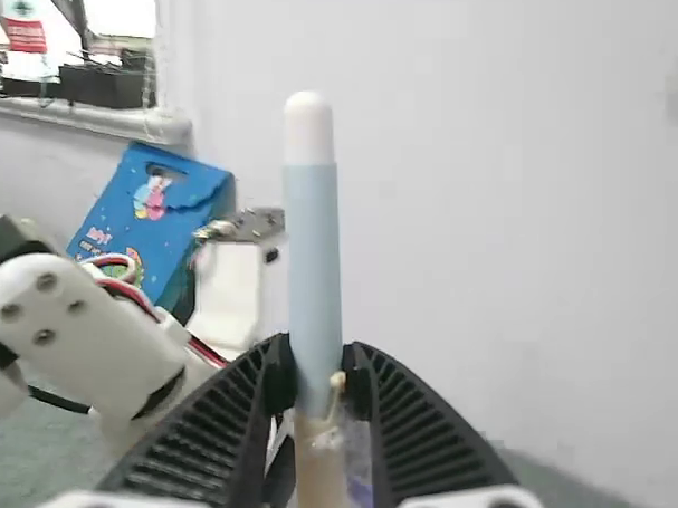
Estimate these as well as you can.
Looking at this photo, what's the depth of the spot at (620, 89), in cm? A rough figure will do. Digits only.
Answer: 40
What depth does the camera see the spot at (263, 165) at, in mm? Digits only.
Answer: 628
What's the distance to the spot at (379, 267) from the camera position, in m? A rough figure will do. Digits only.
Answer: 0.58
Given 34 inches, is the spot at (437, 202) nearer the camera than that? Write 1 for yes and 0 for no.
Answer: 1
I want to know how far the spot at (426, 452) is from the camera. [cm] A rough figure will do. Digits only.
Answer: 9
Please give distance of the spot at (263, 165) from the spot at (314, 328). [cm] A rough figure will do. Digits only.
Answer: 53
